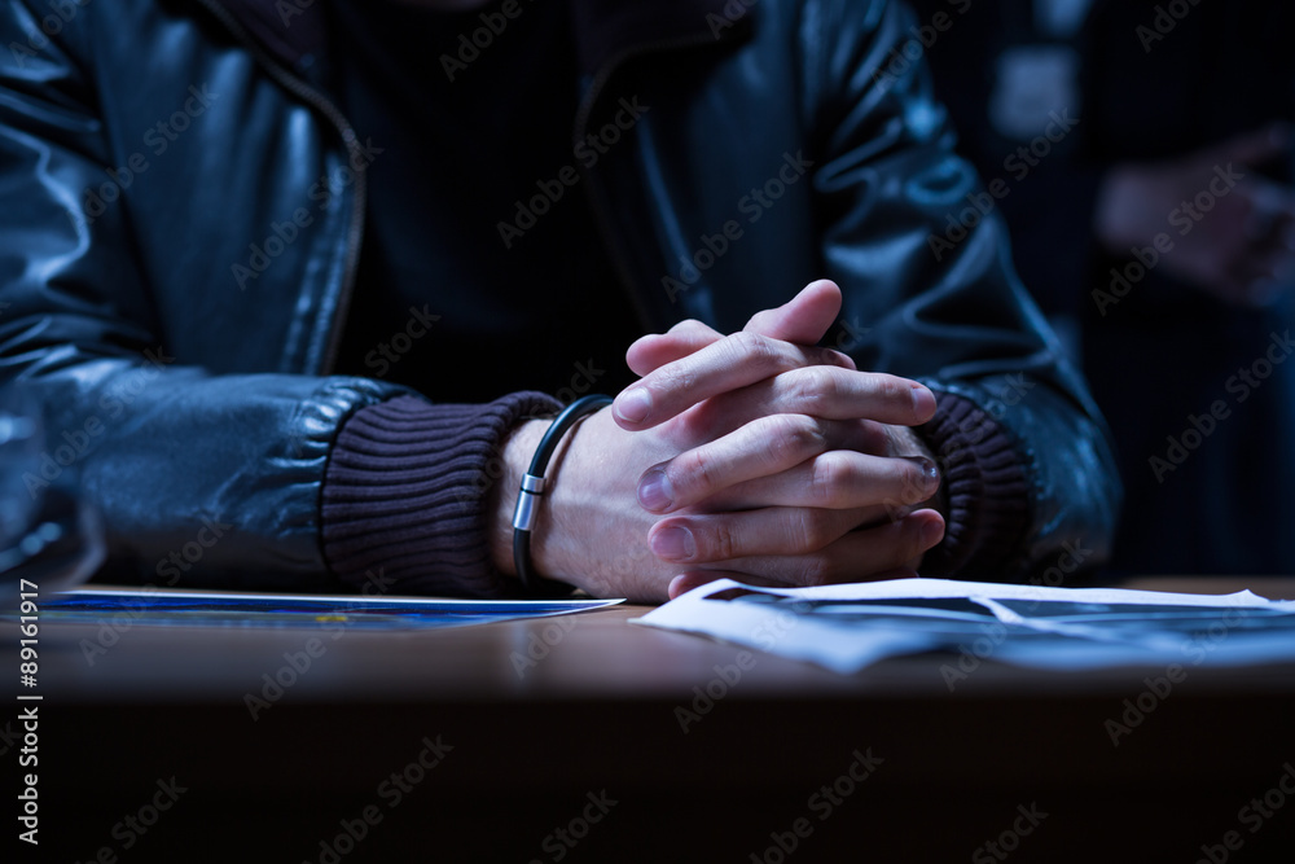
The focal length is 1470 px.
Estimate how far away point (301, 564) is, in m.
0.629
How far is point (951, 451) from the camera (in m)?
0.661
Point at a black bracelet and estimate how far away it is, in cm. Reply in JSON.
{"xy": [536, 492], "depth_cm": 59.2}
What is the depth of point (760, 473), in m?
0.560
